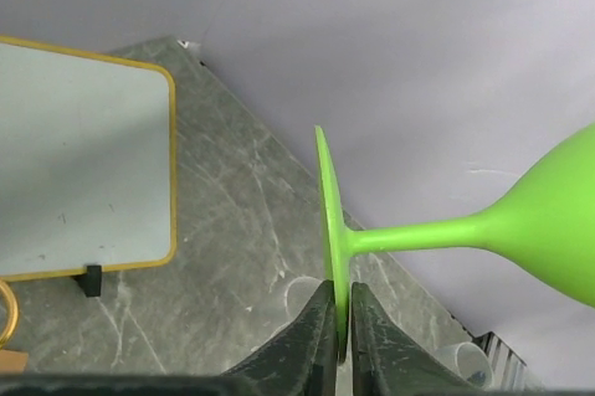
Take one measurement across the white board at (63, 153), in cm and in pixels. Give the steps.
Real size: about 20.8 cm
Endpoints: (63, 50), (63, 274)
Size in pixels = 274 - 50 = 224 px
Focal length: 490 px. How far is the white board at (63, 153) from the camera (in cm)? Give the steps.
Distance = focal length * real size / size in pixels = 490 * 20.8 / 224 = 45.5 cm
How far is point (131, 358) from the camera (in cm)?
47.8
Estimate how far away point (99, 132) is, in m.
0.47
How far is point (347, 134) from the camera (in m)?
0.79
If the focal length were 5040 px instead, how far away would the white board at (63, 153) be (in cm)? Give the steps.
Distance = focal length * real size / size in pixels = 5040 * 20.8 / 224 = 468.0 cm
